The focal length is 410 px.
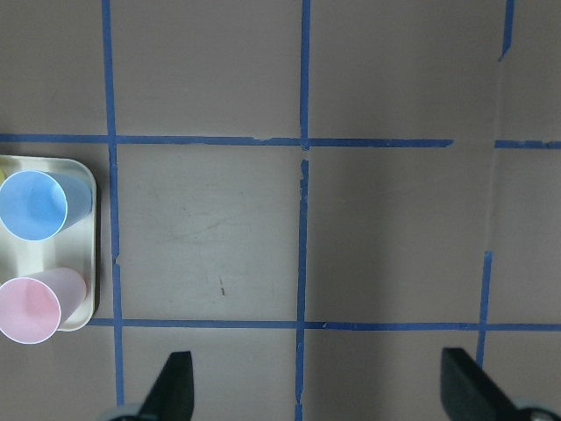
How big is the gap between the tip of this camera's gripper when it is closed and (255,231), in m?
0.365

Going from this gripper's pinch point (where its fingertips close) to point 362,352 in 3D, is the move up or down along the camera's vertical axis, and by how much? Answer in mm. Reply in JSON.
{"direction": "down", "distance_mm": 129}

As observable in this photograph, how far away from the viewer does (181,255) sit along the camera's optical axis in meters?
0.525

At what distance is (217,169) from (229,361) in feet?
0.838

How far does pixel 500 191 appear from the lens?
1.682ft

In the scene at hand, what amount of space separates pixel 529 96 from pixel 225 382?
21.00 inches

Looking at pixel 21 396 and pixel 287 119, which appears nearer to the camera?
pixel 287 119

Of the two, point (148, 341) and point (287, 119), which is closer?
point (287, 119)

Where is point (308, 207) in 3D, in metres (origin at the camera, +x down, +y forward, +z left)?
(-0.006, 0.516, -0.033)

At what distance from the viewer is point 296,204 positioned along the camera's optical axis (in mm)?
516

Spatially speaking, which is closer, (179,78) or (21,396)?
(179,78)

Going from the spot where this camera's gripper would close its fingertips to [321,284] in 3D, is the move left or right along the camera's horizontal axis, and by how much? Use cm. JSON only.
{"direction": "right", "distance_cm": 3.7}

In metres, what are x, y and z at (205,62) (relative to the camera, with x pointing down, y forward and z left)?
(-0.181, 0.493, 0.094)

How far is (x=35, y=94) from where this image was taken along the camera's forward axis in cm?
49.8

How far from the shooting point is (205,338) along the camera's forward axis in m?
0.539

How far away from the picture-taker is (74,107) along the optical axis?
19.70 inches

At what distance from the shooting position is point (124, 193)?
1.687 feet

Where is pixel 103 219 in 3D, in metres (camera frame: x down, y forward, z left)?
(0.010, 0.519, 0.228)

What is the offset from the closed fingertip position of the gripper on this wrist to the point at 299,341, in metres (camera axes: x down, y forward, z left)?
(0.114, 0.379, -0.009)

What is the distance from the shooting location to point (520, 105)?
1.636 feet

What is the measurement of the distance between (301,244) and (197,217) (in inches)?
5.41

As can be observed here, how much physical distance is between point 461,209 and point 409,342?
0.615 ft

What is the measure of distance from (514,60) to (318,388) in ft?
1.593

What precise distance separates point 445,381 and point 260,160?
1.301ft

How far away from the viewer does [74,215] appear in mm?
451
